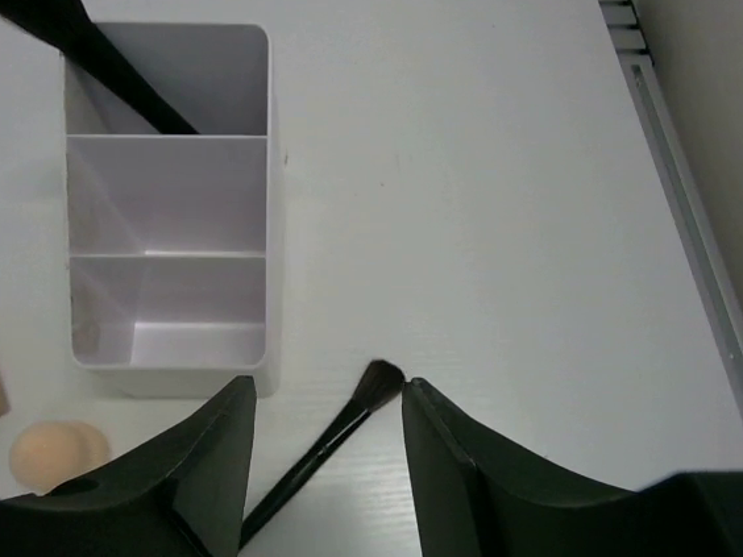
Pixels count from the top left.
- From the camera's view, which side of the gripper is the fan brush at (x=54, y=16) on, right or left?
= left
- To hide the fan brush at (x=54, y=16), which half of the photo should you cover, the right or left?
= left
